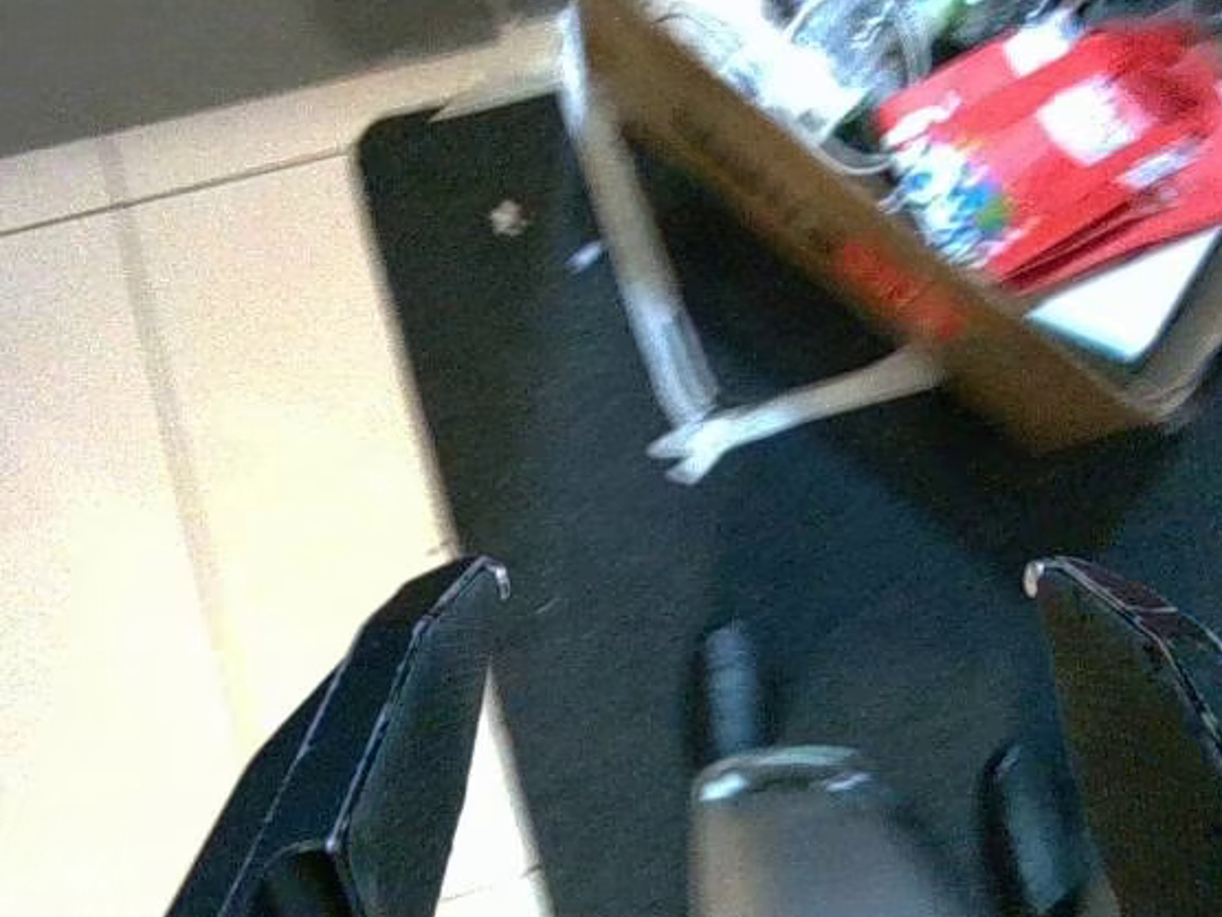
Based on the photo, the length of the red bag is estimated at 201 millimetres.
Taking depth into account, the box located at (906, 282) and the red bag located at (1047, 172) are 106 millimetres apart.
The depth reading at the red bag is 544 millimetres.
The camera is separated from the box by 584 millimetres.
